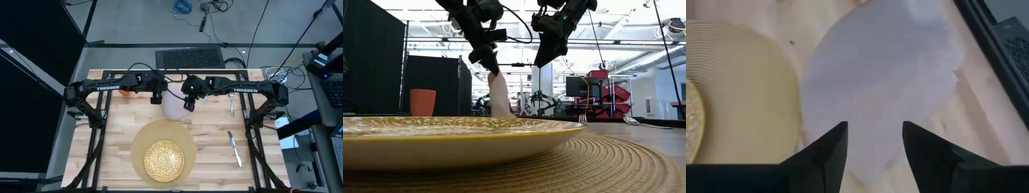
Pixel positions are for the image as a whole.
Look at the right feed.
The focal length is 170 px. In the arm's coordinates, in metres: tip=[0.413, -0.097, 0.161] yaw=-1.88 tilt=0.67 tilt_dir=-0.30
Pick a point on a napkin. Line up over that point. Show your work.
Napkin: at (873, 80)
Going straight down, the gripper lands at: (865, 142)
Error right in the picture ≈ 0.014 m
Error up in the picture ≈ 0.099 m
Picture right, in the arm's axes = (cos(yaw), sin(yaw)) = (cos(-1.88), sin(-1.88)) = (-0.304, -0.953)
Picture up, in the arm's axes = (-sin(yaw), cos(yaw)) = (0.953, -0.304)
Move = error right * picture right + error up * picture up = 0.014 * (-0.304, -0.953) + 0.099 * (0.953, -0.304) = (0.090, -0.043) m
New position = tip + move = (0.413, -0.097) + (0.090, -0.043) = (0.503, -0.140) m
Length of the move = sqrt(0.090^2 + (-0.043)^2) = 0.100 m
Lined up to begin with (within 0.02 m)? 0.100 >= 0.02, so no
